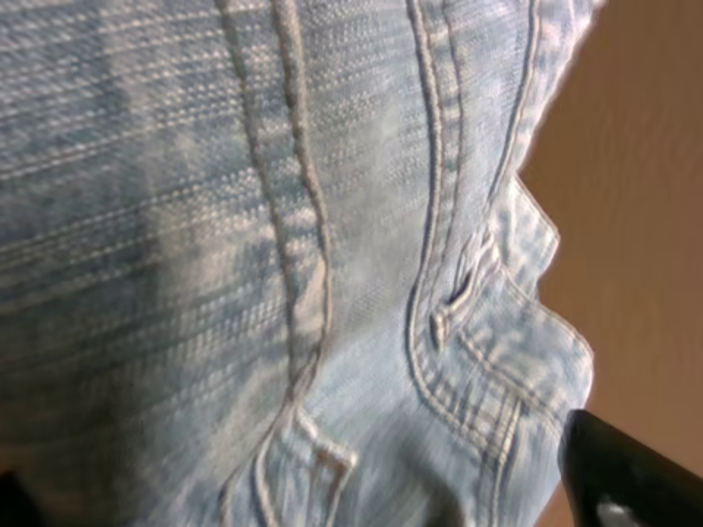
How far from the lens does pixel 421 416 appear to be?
0.120 m

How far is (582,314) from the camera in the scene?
0.899ft

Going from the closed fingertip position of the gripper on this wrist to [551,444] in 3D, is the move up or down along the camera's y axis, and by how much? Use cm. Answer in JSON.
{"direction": "down", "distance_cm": 2.0}

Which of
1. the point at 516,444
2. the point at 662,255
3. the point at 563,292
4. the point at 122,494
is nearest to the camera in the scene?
the point at 122,494

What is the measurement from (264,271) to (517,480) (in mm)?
103

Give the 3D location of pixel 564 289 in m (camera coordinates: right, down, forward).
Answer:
(0.122, 0.015, 0.272)

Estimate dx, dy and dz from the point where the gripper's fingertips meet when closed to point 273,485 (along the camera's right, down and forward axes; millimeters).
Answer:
(-14, 7, -9)

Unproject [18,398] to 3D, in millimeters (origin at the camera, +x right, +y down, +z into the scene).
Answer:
(-38, 15, 54)

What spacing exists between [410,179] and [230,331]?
1.73 inches

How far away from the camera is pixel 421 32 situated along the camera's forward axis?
78 mm

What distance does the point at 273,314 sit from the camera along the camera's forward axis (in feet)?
0.226

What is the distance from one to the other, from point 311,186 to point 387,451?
0.072 metres

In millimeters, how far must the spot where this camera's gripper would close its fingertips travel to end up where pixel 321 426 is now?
6

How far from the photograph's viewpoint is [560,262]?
0.871ft

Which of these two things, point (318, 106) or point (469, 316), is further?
point (469, 316)

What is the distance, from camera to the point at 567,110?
8.89 inches

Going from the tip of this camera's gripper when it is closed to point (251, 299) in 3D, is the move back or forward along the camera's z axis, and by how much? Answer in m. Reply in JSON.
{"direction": "back", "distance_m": 0.030}

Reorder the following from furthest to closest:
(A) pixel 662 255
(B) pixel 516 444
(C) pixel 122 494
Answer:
(A) pixel 662 255 → (B) pixel 516 444 → (C) pixel 122 494

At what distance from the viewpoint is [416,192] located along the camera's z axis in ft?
0.298

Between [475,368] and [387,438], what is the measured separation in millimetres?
37

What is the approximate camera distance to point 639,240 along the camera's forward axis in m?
0.237

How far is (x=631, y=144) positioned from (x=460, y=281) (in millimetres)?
143

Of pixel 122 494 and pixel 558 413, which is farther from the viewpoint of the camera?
pixel 558 413

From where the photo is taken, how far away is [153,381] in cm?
5.8

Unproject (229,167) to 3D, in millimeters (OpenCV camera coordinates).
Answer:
(-15, -12, 59)

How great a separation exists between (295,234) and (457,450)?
8.3 cm

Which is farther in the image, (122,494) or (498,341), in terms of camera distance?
(498,341)
